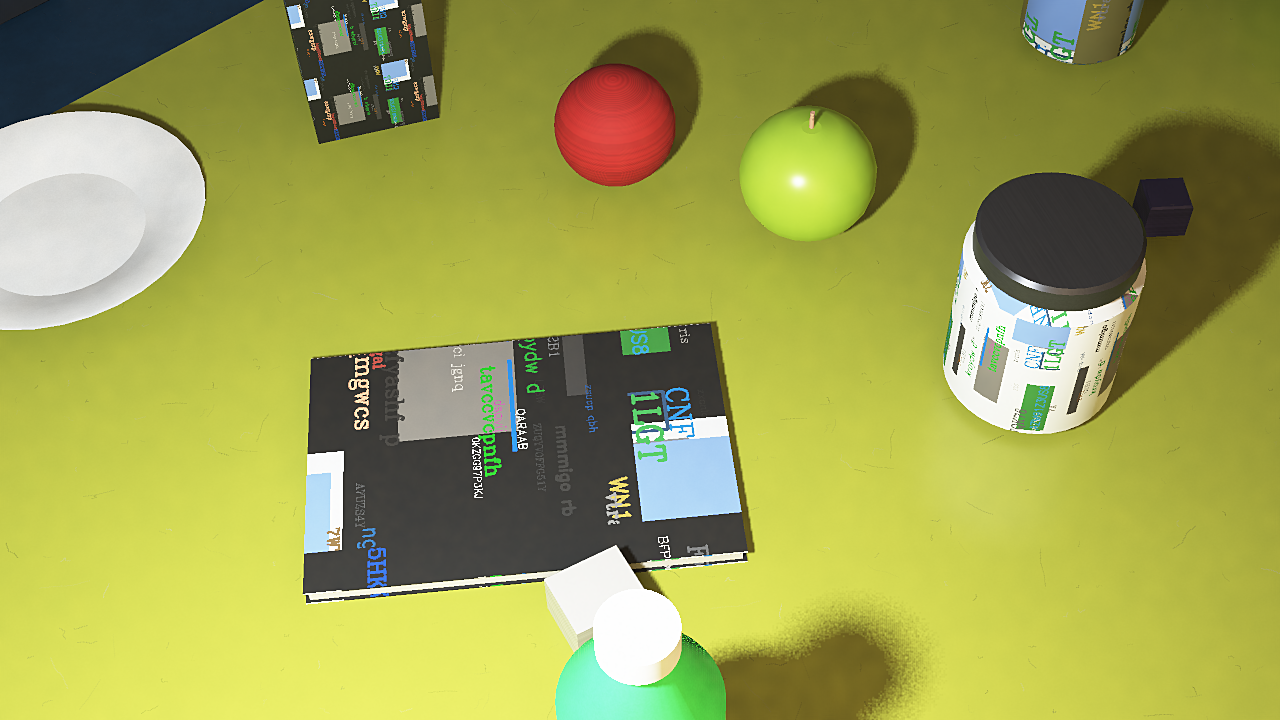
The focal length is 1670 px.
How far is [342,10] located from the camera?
35.23 inches

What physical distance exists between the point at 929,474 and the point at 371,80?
0.38 meters

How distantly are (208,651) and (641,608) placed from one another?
271 millimetres

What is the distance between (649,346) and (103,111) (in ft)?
1.23

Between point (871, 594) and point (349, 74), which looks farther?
point (349, 74)

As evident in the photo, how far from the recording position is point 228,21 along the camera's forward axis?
3.385 ft

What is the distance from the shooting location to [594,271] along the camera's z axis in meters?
0.89

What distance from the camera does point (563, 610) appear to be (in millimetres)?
733

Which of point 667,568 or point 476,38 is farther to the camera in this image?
point 476,38

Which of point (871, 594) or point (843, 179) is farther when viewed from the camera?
point (843, 179)

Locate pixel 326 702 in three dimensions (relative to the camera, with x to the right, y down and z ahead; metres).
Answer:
(-0.138, 0.151, 0.736)

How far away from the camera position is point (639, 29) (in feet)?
3.34

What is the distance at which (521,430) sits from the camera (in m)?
0.82

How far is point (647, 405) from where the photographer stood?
2.703 feet

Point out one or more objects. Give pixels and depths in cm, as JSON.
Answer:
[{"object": "ball", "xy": [615, 125], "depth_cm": 88.3}, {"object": "jar", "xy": [1044, 302], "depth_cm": 74.4}]

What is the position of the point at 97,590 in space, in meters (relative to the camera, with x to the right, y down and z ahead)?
(-0.251, 0.107, 0.775)

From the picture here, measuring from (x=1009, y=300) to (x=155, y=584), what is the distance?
0.41 metres

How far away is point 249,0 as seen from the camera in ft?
7.54
